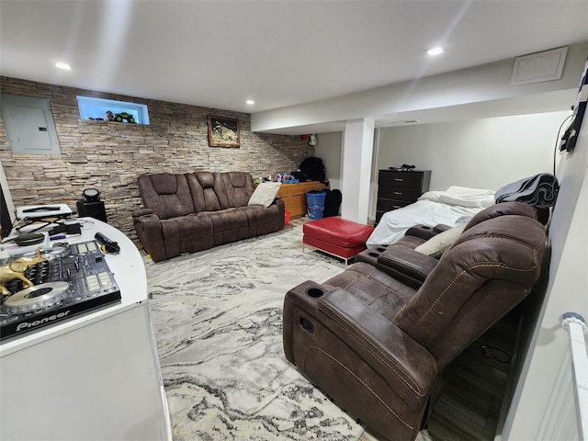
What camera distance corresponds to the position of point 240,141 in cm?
483

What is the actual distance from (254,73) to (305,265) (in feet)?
7.50

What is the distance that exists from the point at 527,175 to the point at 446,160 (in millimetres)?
1142

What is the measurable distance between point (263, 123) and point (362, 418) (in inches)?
183

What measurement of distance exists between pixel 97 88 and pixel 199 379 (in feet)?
12.1

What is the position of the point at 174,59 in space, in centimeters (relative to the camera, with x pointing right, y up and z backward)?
(-110, 149, -219)

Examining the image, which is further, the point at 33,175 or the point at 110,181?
the point at 110,181

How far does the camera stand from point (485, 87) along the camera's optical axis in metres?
2.30

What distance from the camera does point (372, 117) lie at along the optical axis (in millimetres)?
3271

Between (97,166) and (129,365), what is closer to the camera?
(129,365)

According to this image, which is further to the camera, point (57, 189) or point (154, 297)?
point (57, 189)

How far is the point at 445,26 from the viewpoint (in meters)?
1.61

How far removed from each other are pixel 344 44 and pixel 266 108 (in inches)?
106

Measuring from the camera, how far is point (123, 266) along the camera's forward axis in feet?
3.55

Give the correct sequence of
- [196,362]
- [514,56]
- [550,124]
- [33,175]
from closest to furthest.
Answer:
[196,362] < [514,56] < [33,175] < [550,124]

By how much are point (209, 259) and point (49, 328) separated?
257 centimetres

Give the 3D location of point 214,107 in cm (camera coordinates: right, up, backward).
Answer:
(-144, 203, -429)

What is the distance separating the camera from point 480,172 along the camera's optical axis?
407 cm

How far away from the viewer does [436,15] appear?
59.1 inches

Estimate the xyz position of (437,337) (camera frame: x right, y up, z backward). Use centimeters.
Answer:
(58, -47, -96)

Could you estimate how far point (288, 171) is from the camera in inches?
230

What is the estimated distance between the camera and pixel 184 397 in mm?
1368

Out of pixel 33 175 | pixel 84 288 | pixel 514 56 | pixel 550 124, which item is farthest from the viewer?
pixel 550 124
